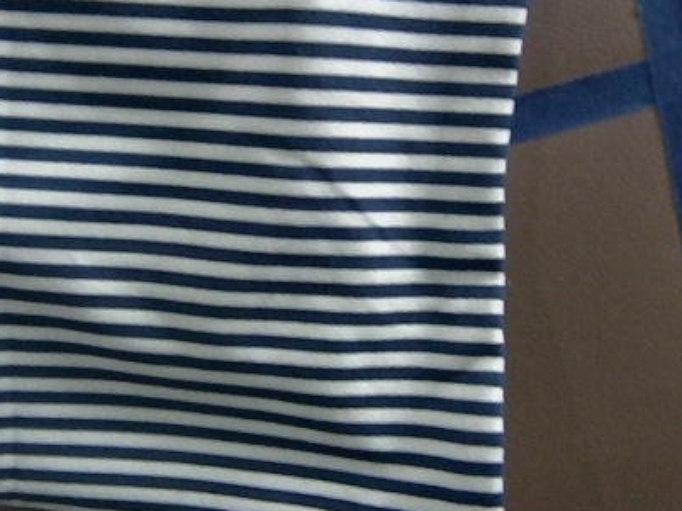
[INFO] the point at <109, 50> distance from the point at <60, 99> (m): 0.016
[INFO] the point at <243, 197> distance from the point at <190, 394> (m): 0.051
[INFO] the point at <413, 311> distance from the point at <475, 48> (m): 0.061
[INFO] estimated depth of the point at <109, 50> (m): 0.175
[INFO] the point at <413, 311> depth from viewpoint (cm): 18.4
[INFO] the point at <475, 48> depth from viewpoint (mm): 173
